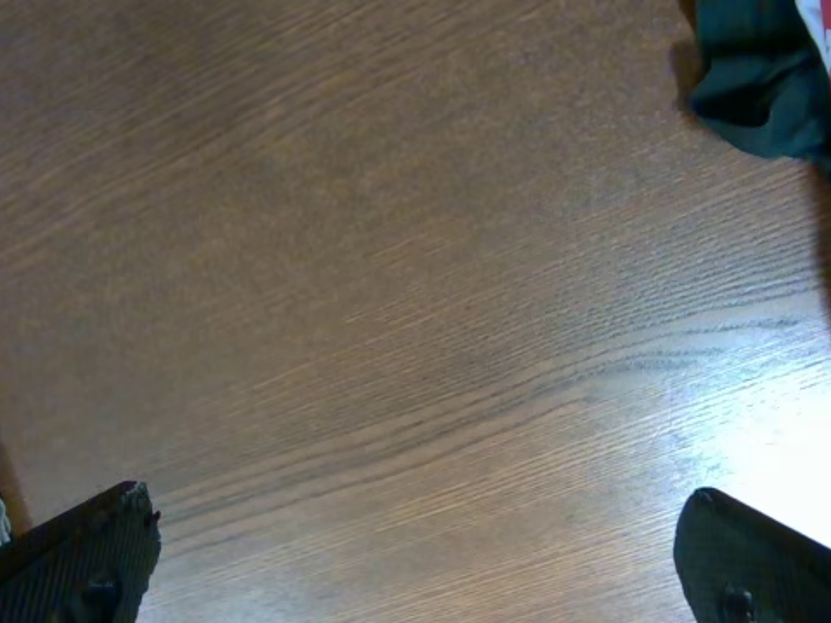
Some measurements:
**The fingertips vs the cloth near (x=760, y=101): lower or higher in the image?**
lower

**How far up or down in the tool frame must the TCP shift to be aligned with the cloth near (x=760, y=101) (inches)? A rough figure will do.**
up 2 inches

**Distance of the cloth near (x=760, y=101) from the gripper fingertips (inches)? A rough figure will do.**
9 inches

